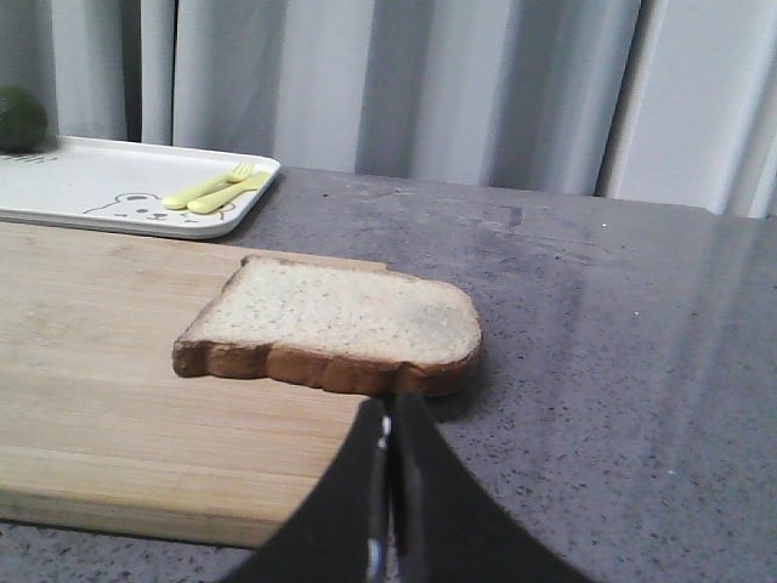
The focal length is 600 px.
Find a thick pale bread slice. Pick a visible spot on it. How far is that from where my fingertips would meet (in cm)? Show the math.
Where the fingertips would meet: at (400, 441), depth ~ 11.7 cm
Thick pale bread slice: at (335, 328), depth ~ 28.9 cm
Ahead = object depth - fingertip depth = 28.9 - 11.7 = 17.2 cm
Right of the fingertips ~ -2.7 cm
Down from the fingertips ~ -0.7 cm
Straight-line distance = sqrt(ahead**2 + right**2 + down**2) = sqrt(17.2**2 + (-2.7)**2 + (-0.7)**2) = 17.4 cm
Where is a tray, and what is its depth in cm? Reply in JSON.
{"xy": [101, 185], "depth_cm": 56.6}
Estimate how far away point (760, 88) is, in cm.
65.7
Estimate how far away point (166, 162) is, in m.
0.665
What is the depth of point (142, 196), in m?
0.547
